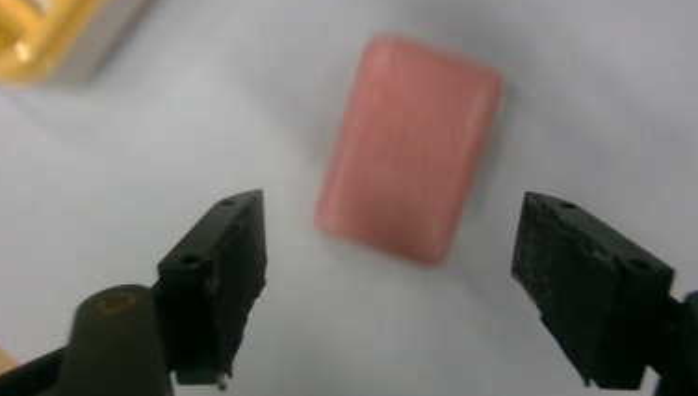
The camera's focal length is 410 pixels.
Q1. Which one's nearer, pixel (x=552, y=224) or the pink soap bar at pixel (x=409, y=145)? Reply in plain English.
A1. Of the pink soap bar at pixel (x=409, y=145) and pixel (x=552, y=224), the one nearer the lens is pixel (x=552, y=224).

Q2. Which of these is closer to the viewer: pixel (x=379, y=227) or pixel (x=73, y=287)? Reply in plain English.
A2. Of pixel (x=379, y=227) and pixel (x=73, y=287), the one in front from the camera's view is pixel (x=379, y=227).

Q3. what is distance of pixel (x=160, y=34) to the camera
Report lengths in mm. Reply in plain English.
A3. Looking through the camera, pixel (x=160, y=34) is about 172 mm away.

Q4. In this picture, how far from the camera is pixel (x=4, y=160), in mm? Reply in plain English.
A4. Pixel (x=4, y=160) sits 182 mm from the camera.

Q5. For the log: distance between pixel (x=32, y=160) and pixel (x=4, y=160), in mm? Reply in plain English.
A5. Measured in 3D, the distance from pixel (x=32, y=160) to pixel (x=4, y=160) is 13 mm.

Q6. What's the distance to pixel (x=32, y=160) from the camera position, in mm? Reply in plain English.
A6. The camera sees pixel (x=32, y=160) at a depth of 181 mm.

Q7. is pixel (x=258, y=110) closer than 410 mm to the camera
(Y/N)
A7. Y

